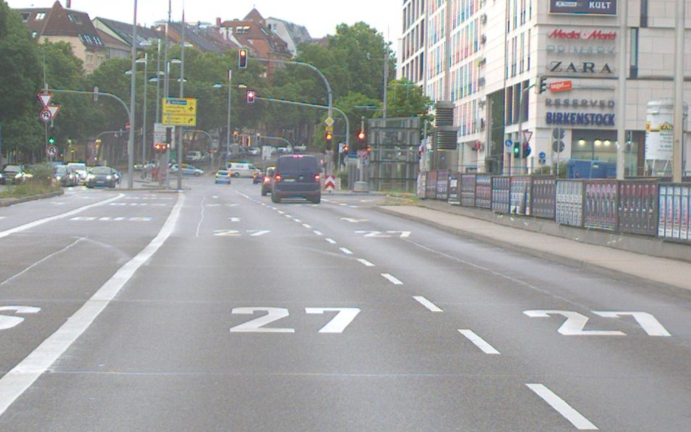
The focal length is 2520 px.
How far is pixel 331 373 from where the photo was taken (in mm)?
18090

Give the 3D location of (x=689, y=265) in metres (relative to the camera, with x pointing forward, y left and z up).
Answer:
(34.81, -4.74, -0.67)

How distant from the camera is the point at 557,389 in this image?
675 inches

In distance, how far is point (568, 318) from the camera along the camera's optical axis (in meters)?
25.0

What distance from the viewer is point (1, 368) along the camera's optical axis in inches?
731

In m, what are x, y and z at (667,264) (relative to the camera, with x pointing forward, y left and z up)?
(35.49, -4.52, -0.67)

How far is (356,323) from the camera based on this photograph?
947 inches

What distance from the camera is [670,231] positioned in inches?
1624

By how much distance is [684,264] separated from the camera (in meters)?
35.5

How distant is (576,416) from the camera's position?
15448 mm

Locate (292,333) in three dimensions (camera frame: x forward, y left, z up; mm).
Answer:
(22323, 469, -1034)

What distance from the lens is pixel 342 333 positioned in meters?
22.4
